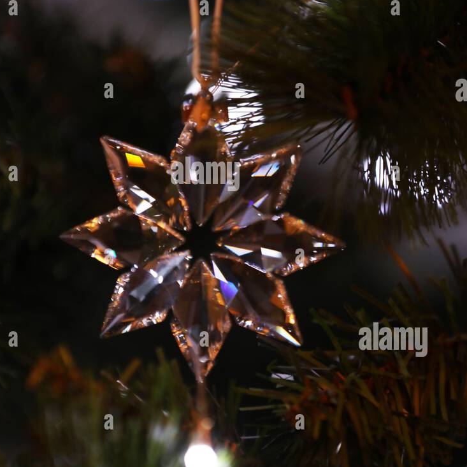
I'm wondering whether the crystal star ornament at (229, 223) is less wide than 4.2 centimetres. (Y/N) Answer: N.
